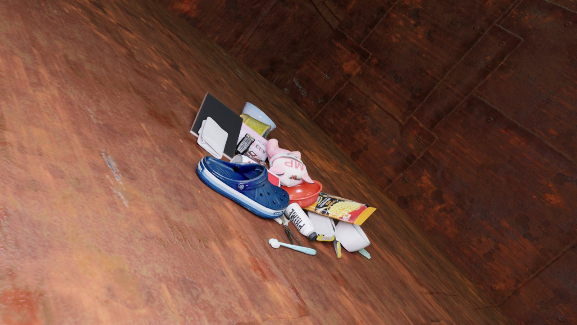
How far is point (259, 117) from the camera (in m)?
1.596
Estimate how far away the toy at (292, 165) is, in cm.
122.8
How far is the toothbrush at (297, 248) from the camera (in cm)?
94.9
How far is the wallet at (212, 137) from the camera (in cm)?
111.5
